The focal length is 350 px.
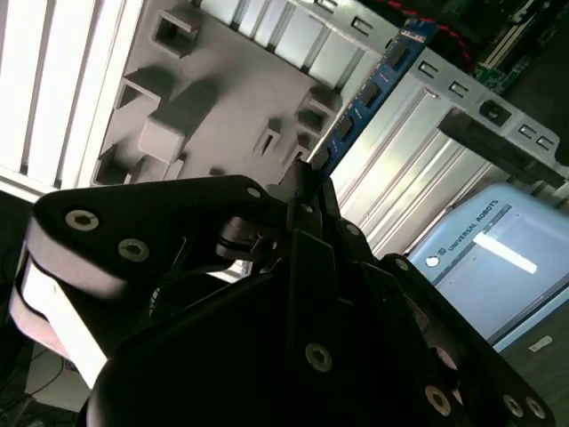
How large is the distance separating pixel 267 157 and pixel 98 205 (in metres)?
0.323

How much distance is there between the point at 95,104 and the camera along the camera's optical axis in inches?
14.76

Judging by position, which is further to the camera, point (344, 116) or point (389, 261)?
point (344, 116)

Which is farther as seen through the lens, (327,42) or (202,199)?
(327,42)

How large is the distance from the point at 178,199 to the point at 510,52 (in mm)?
364

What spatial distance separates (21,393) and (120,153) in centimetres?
236.0

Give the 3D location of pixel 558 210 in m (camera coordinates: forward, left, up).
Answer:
(0.420, -0.332, 0.000)

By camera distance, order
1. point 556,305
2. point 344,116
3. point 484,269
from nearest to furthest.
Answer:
point 344,116 → point 484,269 → point 556,305

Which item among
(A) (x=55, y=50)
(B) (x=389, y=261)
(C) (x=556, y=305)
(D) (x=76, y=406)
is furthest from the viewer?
(D) (x=76, y=406)

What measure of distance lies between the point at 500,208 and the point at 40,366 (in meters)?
2.159

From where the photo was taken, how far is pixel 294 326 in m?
0.071

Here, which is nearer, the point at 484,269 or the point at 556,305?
the point at 484,269

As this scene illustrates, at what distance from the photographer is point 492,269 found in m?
0.454

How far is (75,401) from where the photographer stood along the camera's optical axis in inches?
74.52

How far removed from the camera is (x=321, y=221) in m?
0.123

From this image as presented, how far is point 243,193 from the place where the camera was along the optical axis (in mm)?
113

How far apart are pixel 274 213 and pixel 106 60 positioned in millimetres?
327

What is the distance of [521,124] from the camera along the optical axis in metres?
0.207

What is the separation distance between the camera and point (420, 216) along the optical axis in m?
0.442

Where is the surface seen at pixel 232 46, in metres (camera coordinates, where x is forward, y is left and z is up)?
(0.340, 0.050, 0.159)

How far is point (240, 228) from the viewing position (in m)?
0.109

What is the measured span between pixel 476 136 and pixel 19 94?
440mm

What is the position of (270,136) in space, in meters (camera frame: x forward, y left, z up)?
(0.371, 0.013, 0.078)
